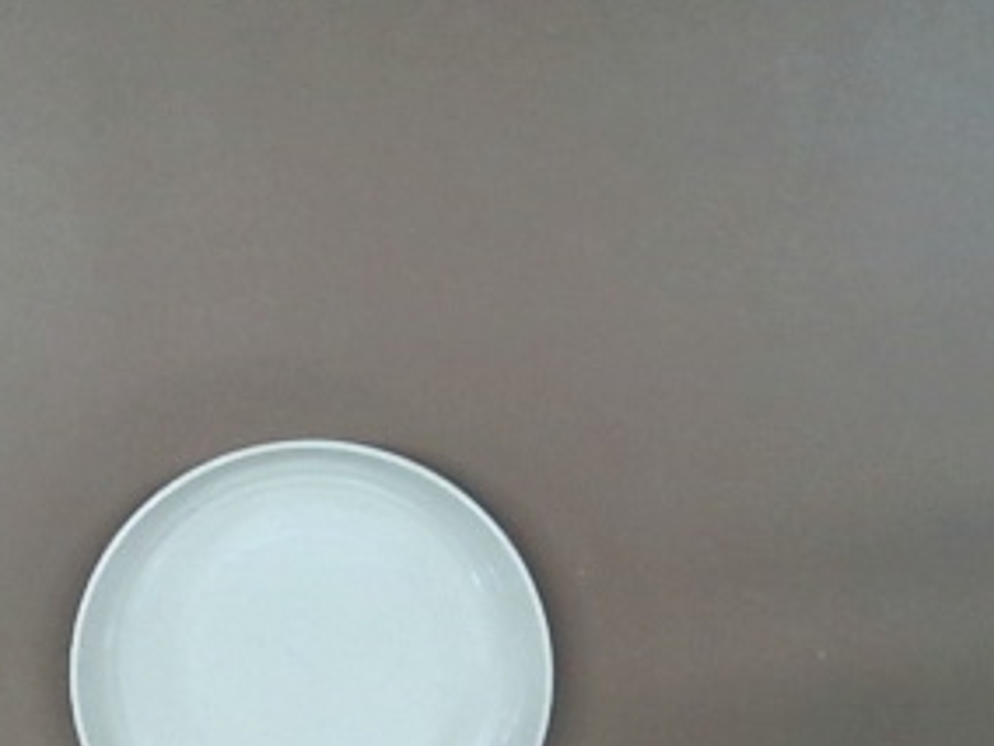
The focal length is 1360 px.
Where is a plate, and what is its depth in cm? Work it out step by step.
Location: (313, 639)
Edge pixels: (71, 675), (551, 675)
Size in pixels = 551 − 71 = 480 px
Actual size ≈ 19.8 cm
Distance from the camera = focal length × actual size / size in pixels = 1360 × 19.8 / 480 = 56.1 cm
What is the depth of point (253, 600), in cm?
57.3
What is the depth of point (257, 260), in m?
0.56
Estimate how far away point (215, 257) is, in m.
0.56
